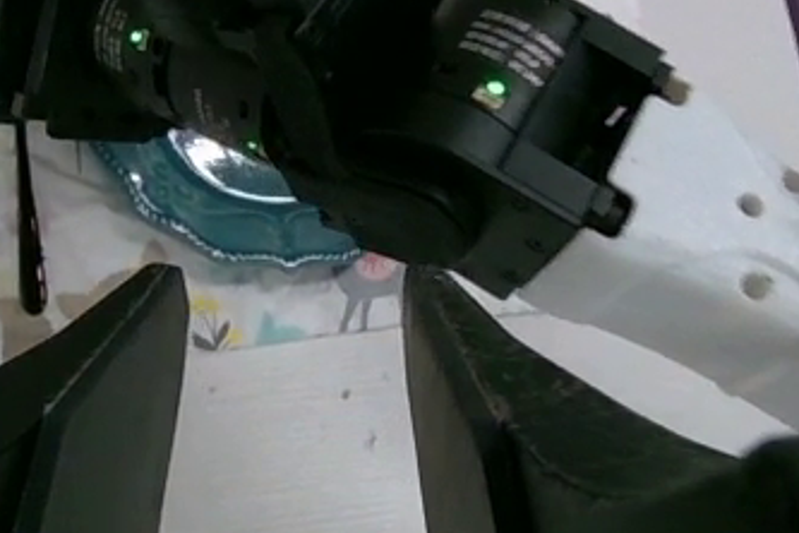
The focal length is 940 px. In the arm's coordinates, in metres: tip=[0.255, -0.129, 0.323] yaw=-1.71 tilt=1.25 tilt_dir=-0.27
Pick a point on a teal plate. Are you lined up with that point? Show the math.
Teal plate: at (219, 200)
Spot straight below the gripper: (62, 429)
Error right in the picture ≈ 0.066 m
Error up in the picture ≈ 0.111 m
Picture right, in the arm's axes = (cos(yaw), sin(yaw)) = (cos(-1.71), sin(-1.71)) = (-0.139, -0.990)
Picture up, in the arm's axes = (-sin(yaw), cos(yaw)) = (0.990, -0.139)
Move = error right * picture right + error up * picture up = 0.066 * (-0.139, -0.990) + 0.111 * (0.990, -0.139) = (0.101, -0.081) m
New position = tip + move = (0.255, -0.129) + (0.101, -0.081) = (0.356, -0.210) m
Distance to move = sqrt(0.101^2 + (-0.081)^2) = 0.129 m
Lined up (within 0.02 m)? 0.129 >= 0.02, so no
